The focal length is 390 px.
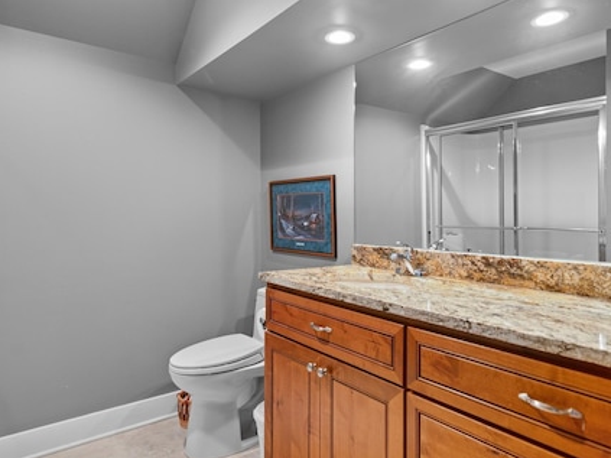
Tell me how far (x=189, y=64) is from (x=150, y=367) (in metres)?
1.88

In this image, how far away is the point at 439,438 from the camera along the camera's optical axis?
104cm

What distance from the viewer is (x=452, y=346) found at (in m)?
1.01

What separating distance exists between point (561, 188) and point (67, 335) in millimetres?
2458

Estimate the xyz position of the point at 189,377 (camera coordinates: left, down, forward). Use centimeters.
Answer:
(58, 73, 192)

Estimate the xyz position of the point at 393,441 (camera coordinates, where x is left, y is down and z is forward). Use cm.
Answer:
(-25, 61, 116)

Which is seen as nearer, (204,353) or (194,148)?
(204,353)

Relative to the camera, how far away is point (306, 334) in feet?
4.79

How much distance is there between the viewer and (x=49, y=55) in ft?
6.58

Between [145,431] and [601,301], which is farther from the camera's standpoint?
[145,431]

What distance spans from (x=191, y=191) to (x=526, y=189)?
1.91 meters

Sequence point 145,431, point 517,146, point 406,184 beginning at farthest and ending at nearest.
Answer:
point 145,431 > point 406,184 > point 517,146

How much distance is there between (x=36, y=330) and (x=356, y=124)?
2.05 metres

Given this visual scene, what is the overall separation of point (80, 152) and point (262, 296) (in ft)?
4.41

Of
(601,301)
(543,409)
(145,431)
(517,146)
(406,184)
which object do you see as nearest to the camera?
(543,409)

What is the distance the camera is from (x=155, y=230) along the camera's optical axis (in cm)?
239

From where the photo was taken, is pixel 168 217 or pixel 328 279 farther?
pixel 168 217

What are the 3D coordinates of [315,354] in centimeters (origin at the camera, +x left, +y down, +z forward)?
(-3, 45, 142)

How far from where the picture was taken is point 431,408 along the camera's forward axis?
3.47 feet

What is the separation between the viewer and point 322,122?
233 cm

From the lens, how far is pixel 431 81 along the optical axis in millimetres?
1800

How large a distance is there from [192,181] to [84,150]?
26.1 inches

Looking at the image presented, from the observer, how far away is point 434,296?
126cm
